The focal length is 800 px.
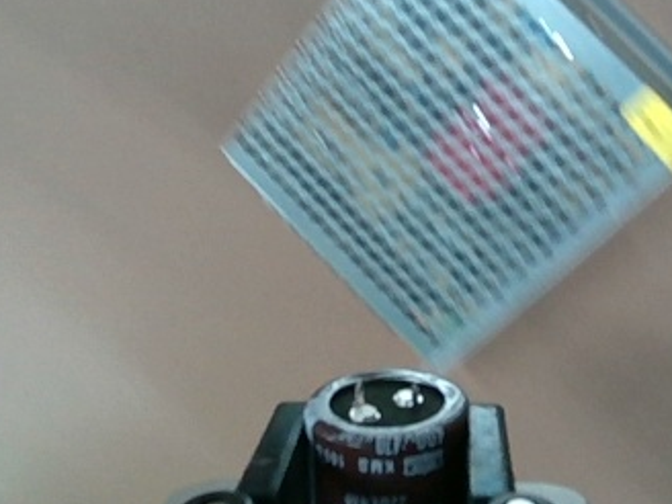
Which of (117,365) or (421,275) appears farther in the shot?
(117,365)

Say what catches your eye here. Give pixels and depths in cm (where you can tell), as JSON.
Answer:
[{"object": "electrolytic capacitor", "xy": [382, 498], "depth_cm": 13.8}, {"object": "grey mesh box", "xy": [474, 144]}]

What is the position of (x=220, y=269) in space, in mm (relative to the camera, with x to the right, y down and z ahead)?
(-45, 6, 328)

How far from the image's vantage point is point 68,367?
0.388 meters

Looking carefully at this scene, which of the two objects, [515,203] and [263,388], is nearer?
[515,203]

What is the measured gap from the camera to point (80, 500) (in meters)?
0.418

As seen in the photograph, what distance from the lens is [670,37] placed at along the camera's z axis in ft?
0.724

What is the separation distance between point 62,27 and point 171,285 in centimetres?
11.2

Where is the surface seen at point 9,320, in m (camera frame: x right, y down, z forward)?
(-0.151, 0.031, 0.395)

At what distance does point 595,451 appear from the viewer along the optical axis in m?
0.282

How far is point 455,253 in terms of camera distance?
23.6cm

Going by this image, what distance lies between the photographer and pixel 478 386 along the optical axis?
0.294 metres

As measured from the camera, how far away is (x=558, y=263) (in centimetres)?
22.3

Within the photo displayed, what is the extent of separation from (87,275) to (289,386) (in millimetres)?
103

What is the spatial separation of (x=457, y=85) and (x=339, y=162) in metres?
0.047

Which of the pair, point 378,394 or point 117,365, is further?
point 117,365

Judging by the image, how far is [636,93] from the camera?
194 millimetres

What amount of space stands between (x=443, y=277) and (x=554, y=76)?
0.232ft
